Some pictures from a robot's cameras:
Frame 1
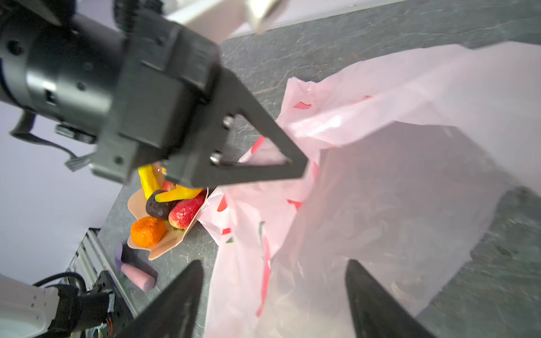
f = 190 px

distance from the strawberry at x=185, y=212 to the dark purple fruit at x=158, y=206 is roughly 60 mm
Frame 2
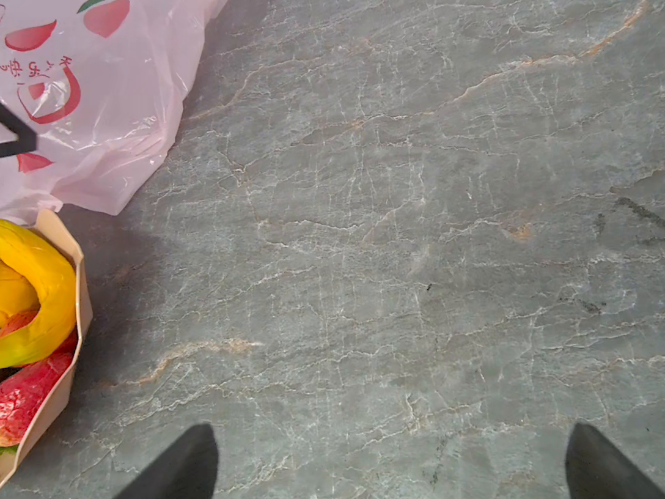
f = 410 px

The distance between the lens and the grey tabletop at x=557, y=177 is 284 mm.
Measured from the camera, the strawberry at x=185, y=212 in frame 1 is 337 mm away.
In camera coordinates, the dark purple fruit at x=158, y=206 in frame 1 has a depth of 351 mm.
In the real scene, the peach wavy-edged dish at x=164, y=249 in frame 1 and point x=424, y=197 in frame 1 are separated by 415 mm, point to point.
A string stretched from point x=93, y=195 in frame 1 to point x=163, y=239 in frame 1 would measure 434 mm.
